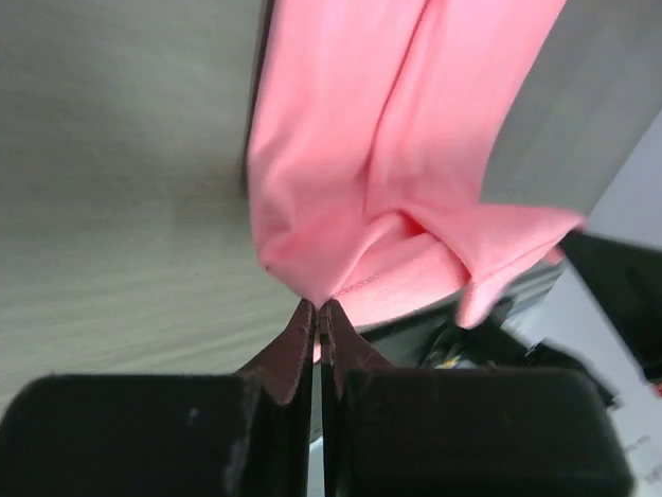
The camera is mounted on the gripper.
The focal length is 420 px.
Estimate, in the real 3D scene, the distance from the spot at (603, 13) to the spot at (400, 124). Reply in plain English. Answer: Measured point to point, the spot at (603, 13) and the spot at (400, 124) are 20.5 centimeters apart.
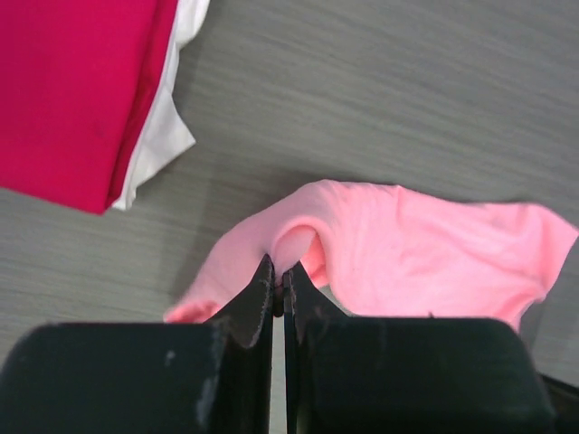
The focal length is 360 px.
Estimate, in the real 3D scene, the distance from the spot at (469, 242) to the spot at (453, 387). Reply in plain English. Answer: Measured point to point, the spot at (469, 242) and the spot at (453, 387) are 39.1 centimeters apart.
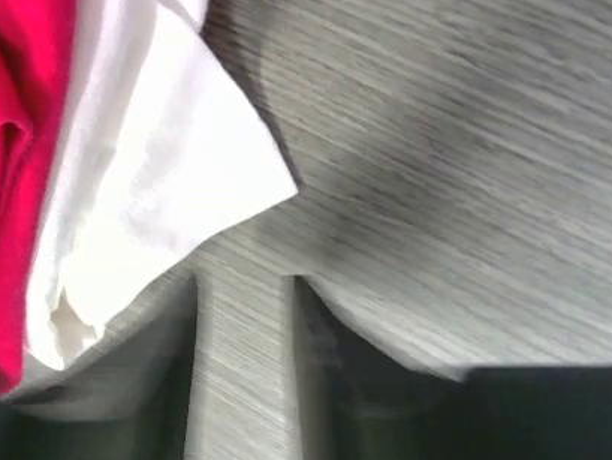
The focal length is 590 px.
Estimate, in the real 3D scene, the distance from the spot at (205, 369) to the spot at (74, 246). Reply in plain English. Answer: Measured point to point, the spot at (205, 369) and the spot at (74, 246) are 7.5 centimeters apart.
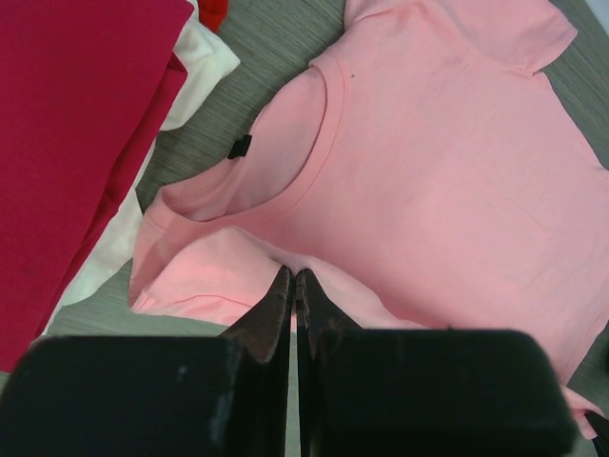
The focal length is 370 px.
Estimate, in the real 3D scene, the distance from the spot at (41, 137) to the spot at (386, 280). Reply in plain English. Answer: Measured point to point, the spot at (41, 137) and the spot at (386, 280) are 29.2 centimeters apart.
